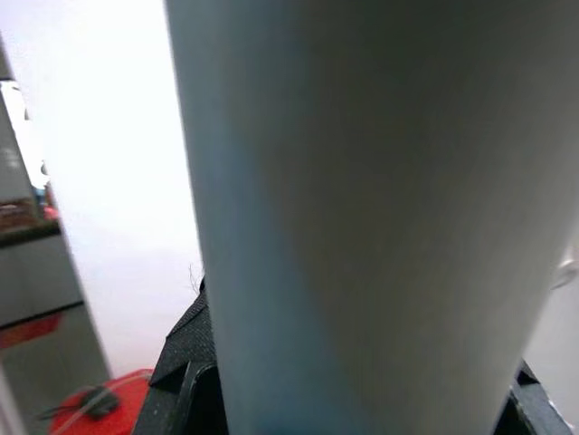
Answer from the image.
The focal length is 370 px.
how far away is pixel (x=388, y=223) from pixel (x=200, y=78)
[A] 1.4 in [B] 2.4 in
[A]
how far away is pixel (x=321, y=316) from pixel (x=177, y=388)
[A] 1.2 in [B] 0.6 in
[A]
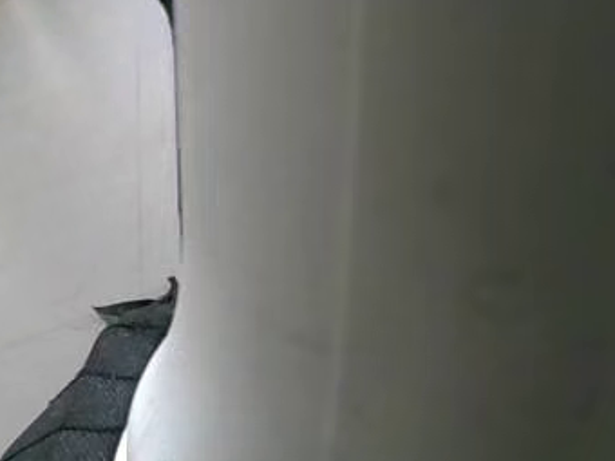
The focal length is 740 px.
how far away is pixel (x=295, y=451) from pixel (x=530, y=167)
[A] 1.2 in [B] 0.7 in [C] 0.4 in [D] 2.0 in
[A]
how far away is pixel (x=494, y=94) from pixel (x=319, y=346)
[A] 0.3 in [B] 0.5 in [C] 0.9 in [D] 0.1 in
[C]
